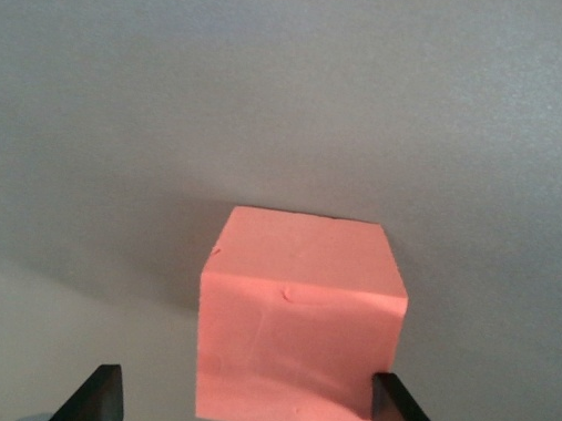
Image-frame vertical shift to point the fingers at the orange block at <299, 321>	up
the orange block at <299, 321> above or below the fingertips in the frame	above
